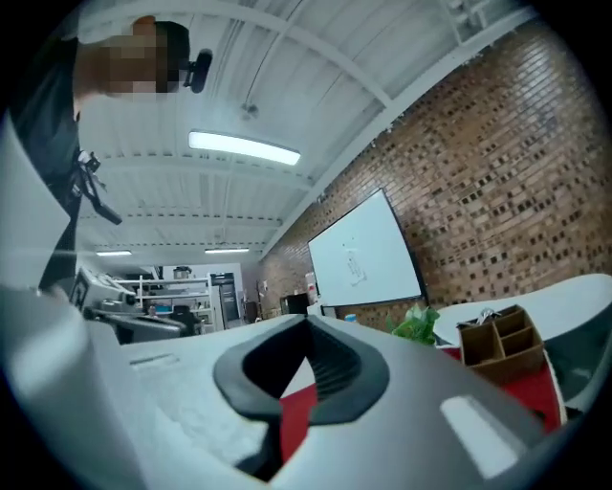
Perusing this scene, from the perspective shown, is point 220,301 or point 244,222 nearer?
point 244,222

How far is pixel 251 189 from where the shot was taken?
2.484 metres

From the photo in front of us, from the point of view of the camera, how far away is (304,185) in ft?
7.969

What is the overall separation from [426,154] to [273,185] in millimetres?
2327

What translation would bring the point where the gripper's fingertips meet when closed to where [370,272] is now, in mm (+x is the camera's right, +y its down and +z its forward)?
(570, 197, 1096)

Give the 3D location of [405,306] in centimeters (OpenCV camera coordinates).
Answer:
(96.7, 61.2, 118.2)

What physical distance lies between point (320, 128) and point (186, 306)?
13.458 feet

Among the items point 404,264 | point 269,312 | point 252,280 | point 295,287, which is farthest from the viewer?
point 252,280

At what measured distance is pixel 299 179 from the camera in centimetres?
240.4

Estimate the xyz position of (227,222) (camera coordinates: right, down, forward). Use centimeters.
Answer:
(-183.5, -49.6, 305.7)

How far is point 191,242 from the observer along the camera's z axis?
3.702 metres

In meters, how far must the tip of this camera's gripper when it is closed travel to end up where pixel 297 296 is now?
2.647

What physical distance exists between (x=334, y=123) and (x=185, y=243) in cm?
482.8

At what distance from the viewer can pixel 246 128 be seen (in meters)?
1.413

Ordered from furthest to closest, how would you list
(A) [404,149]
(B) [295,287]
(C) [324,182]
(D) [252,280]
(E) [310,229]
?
(D) [252,280]
(B) [295,287]
(E) [310,229]
(C) [324,182]
(A) [404,149]

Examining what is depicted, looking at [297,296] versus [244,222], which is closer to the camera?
[297,296]

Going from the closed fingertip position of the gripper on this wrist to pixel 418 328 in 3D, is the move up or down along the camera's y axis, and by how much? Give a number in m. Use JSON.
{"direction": "down", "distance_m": 0.189}

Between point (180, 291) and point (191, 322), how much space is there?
125.74 inches

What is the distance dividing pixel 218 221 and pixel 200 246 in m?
1.822

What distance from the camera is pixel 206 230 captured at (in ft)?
10.885

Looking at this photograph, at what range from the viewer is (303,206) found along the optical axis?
107.93 inches

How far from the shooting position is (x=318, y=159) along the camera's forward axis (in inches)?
84.91

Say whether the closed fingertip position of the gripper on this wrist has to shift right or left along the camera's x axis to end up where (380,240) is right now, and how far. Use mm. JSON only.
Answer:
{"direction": "right", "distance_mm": 619}

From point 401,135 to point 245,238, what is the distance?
446.4 centimetres

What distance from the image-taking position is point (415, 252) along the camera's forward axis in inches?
44.39

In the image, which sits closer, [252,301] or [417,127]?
[417,127]

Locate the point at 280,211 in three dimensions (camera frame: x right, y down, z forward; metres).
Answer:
(-0.638, -0.782, 3.435)
